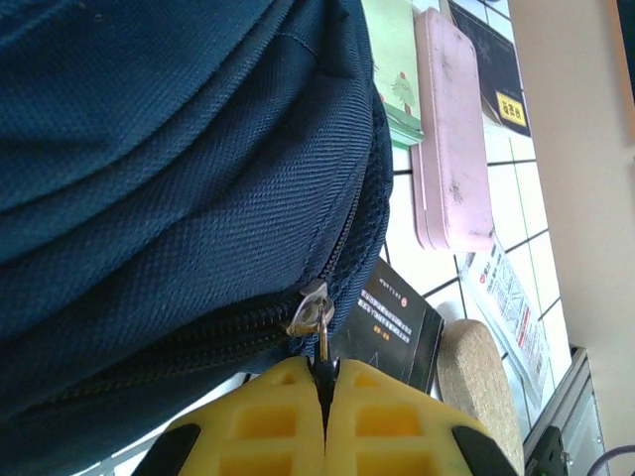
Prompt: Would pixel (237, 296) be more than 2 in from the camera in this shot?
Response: Yes

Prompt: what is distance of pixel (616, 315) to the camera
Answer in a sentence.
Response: The z-distance from the camera to pixel (616, 315) is 58.6 cm.

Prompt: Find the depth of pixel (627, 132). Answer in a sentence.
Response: Pixel (627, 132) lies at roughly 54.4 cm from the camera.

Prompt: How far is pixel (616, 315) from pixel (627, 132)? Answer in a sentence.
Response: Measured point to point, pixel (616, 315) and pixel (627, 132) are 26.9 cm apart.

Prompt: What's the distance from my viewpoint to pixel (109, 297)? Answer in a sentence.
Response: The estimated depth of pixel (109, 297) from the camera is 7.8 cm.

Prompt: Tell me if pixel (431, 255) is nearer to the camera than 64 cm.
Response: Yes

